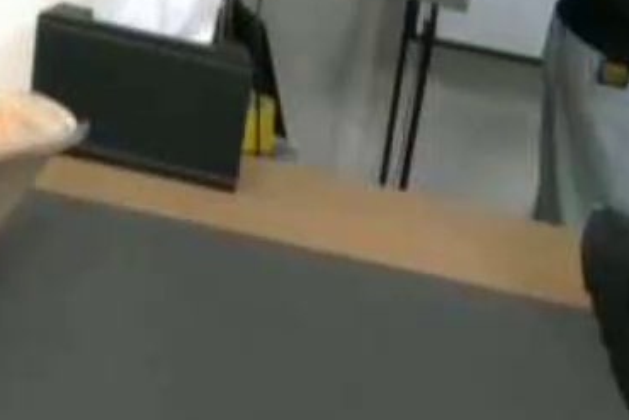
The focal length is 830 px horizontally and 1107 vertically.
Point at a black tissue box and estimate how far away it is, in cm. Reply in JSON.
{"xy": [162, 102], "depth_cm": 74.4}
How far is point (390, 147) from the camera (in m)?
2.889
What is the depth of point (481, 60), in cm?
295.3
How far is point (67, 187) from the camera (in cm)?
67.4
